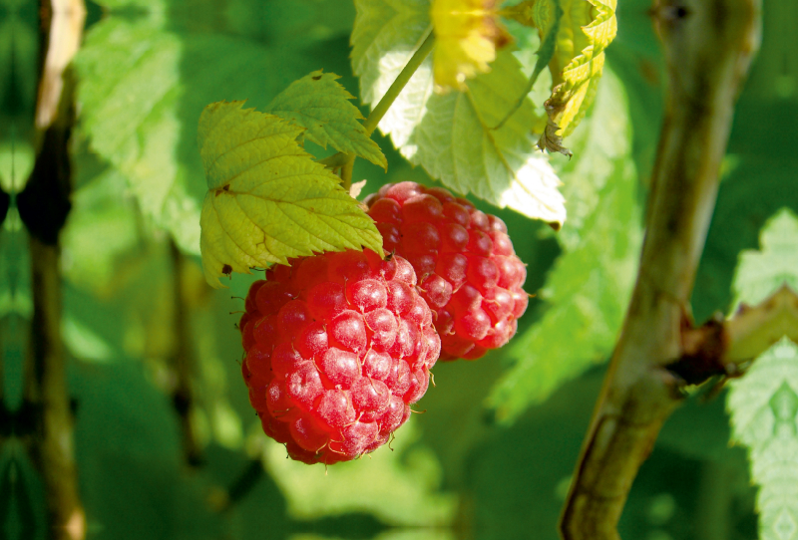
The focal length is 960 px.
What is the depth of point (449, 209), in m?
0.106
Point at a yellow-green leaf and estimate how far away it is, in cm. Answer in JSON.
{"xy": [268, 195], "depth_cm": 9.1}
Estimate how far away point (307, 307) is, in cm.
9.6
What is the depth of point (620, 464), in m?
0.124
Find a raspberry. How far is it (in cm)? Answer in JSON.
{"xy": [337, 352], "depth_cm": 9.5}
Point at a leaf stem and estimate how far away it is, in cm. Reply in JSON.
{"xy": [387, 102], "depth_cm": 9.0}
